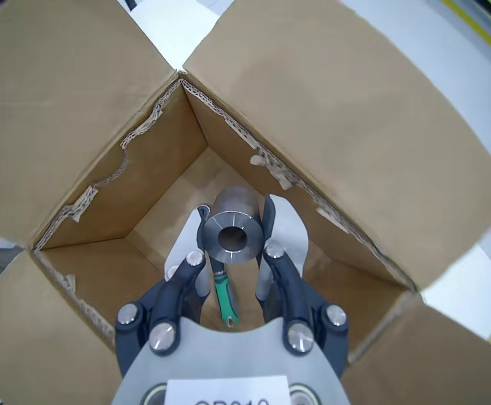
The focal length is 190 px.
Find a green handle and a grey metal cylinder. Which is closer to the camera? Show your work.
Green handle: at (225, 297), depth ~ 28.8 cm
Grey metal cylinder: at (232, 229), depth ~ 11.3 cm
Comparison: 11.3 < 28.8
Answer: grey metal cylinder
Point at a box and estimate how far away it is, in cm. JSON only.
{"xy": [294, 101], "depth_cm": 15.6}
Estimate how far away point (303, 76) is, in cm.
15.2
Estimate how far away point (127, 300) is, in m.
0.215
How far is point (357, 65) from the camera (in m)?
0.141
